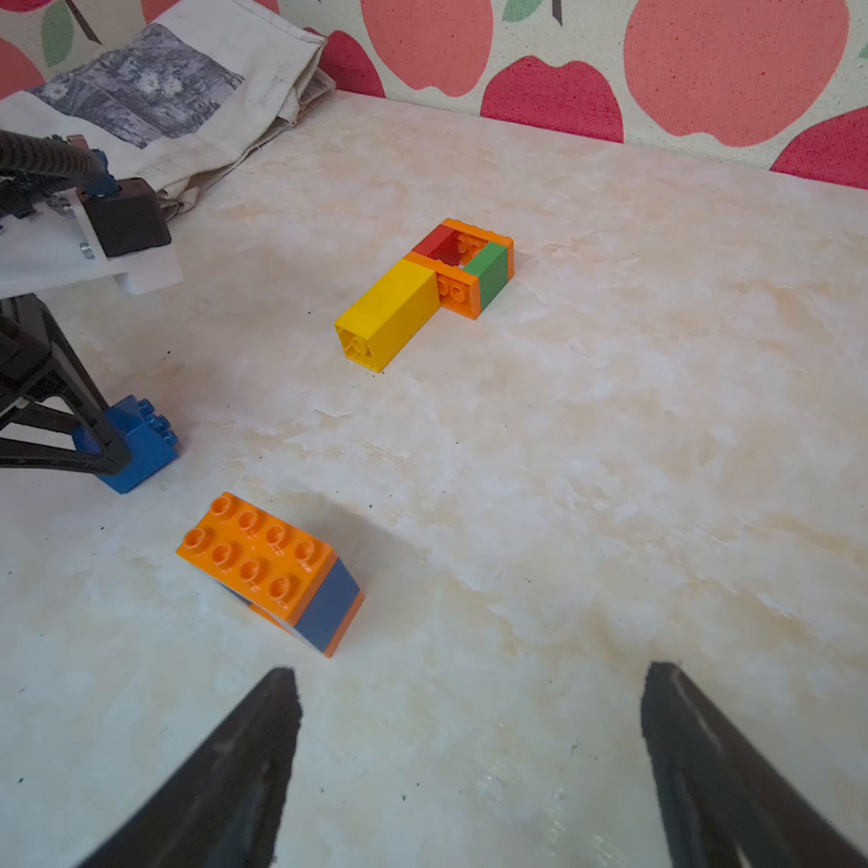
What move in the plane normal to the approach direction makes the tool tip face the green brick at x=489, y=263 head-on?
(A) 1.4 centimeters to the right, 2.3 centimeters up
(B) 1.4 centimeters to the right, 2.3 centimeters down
(A) 1.4 centimeters to the right, 2.3 centimeters up

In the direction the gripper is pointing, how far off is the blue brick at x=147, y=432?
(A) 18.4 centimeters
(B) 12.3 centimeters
(A) 18.4 centimeters

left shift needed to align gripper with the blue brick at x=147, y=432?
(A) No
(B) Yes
(B) Yes

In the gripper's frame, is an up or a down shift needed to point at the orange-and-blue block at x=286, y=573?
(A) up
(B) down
(B) down

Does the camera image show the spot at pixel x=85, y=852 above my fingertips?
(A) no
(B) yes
(A) no

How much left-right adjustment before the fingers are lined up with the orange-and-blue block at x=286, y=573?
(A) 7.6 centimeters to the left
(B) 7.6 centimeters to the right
(A) 7.6 centimeters to the left

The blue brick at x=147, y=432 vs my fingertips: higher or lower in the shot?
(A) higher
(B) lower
(A) higher

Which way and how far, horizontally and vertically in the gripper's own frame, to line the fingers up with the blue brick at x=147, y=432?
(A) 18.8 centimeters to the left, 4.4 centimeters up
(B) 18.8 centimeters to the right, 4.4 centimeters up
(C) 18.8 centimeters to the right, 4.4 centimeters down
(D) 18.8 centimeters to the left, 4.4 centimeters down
(D) 18.8 centimeters to the left, 4.4 centimeters down

